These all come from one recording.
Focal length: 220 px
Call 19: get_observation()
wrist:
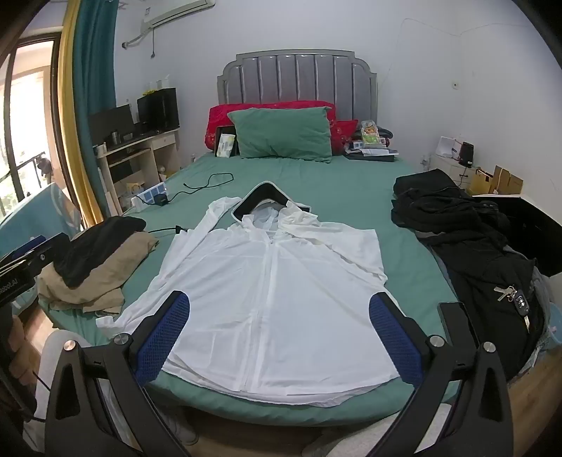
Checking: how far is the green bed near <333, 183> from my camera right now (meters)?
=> 0.927 m
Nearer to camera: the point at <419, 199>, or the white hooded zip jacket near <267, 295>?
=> The white hooded zip jacket near <267, 295>
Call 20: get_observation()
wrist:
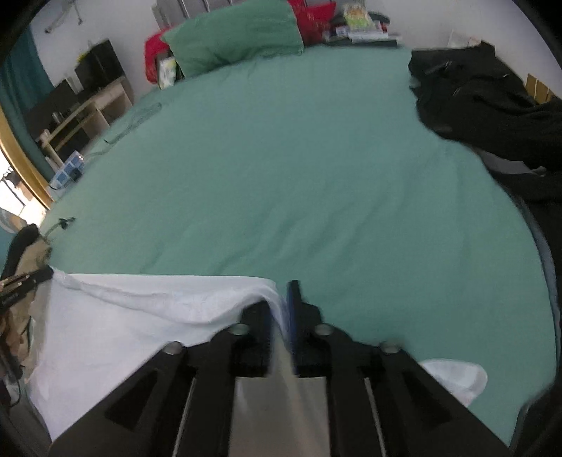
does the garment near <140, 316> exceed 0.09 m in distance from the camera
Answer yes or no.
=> Yes
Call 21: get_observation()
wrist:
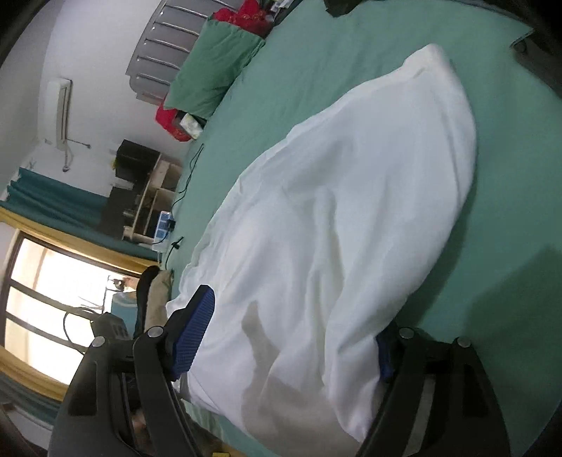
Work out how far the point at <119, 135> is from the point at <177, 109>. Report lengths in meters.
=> 1.088 m
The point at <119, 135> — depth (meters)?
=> 1.602 m
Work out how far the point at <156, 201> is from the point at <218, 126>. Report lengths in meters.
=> 1.547 m
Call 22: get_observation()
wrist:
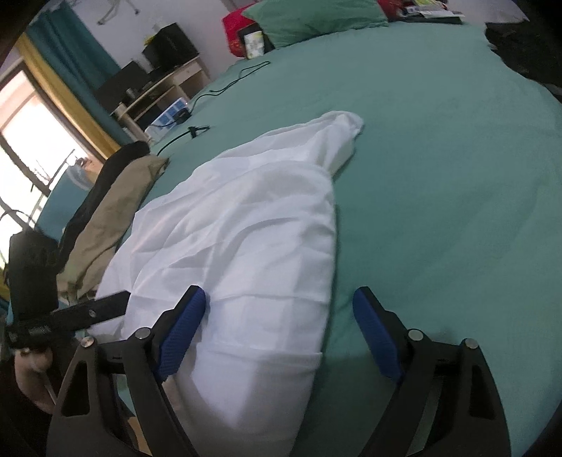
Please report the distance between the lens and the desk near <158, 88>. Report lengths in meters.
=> 1.242 m
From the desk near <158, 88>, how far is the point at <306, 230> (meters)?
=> 1.908 m
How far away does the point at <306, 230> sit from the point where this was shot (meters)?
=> 0.112 m
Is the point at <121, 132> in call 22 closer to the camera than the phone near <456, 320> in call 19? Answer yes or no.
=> No
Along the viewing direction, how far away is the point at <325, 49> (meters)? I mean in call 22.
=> 0.453 m
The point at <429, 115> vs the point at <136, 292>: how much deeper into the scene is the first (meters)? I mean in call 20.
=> 0.070 m
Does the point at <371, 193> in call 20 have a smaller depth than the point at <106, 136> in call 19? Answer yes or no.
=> Yes
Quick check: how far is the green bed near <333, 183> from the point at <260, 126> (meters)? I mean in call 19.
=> 0.675 m
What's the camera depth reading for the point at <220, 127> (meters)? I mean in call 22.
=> 0.354 m
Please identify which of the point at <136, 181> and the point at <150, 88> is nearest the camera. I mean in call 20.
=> The point at <136, 181>
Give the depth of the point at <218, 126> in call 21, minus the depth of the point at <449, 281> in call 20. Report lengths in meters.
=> 0.580 m
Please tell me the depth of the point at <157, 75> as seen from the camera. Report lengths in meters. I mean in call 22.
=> 1.298 m
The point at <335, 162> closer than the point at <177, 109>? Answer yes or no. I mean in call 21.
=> Yes
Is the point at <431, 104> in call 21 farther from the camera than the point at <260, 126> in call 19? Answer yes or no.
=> No
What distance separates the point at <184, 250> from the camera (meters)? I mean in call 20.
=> 0.193 m
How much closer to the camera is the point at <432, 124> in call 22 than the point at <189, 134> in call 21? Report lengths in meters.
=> 1.164 m
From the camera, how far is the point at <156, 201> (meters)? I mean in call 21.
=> 1.878 m
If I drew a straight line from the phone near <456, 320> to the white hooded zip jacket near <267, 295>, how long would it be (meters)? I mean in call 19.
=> 0.409 m
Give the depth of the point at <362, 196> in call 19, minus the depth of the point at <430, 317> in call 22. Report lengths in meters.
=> 0.725 m
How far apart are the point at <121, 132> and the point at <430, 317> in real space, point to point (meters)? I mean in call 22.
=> 1.740 m
